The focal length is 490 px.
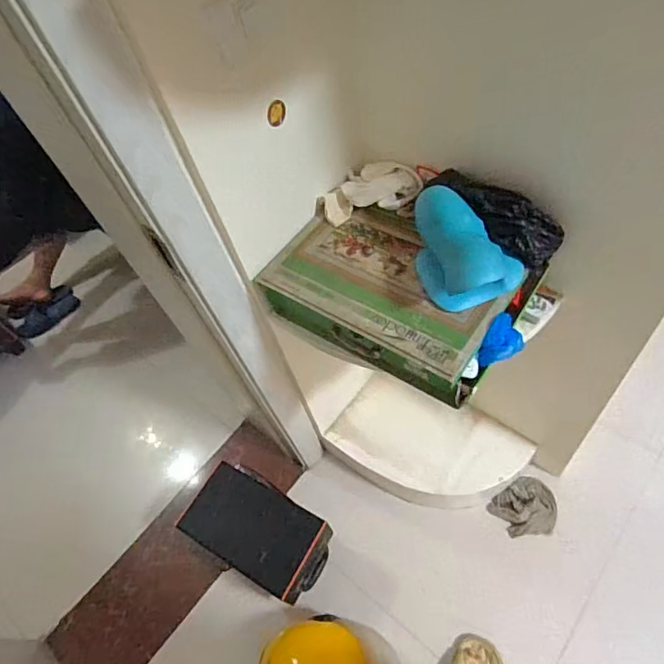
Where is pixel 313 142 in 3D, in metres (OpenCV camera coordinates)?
(-0.031, -0.316, 0.811)

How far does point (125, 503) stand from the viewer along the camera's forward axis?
2056 mm

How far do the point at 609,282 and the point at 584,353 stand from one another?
0.19m

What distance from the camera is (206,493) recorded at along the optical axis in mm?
1202

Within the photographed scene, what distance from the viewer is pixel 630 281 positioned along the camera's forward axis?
1.00m

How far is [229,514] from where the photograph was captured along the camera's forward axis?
1177 millimetres

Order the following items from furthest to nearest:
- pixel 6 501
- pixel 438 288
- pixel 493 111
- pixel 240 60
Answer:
pixel 6 501 → pixel 493 111 → pixel 438 288 → pixel 240 60

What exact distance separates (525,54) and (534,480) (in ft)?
3.30

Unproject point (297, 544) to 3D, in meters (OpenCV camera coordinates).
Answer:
(-0.082, 0.500, 1.144)

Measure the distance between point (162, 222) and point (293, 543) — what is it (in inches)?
32.08

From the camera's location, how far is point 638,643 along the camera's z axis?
107.4cm

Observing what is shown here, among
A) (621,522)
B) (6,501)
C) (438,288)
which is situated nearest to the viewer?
(438,288)

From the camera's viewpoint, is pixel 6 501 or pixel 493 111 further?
pixel 6 501

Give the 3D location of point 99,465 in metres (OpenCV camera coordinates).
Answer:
(-0.908, 0.520, 1.902)

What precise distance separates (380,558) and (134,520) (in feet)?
4.21

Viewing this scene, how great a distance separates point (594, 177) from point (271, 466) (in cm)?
106.5

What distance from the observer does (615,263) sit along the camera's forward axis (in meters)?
1.02

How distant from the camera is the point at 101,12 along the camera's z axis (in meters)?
0.50

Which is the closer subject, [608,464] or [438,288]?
[438,288]

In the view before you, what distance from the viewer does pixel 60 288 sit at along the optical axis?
193.7 centimetres

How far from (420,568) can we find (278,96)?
1138 millimetres

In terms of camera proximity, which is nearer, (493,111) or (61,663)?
(493,111)

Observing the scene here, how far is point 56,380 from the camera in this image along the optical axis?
181.2 centimetres
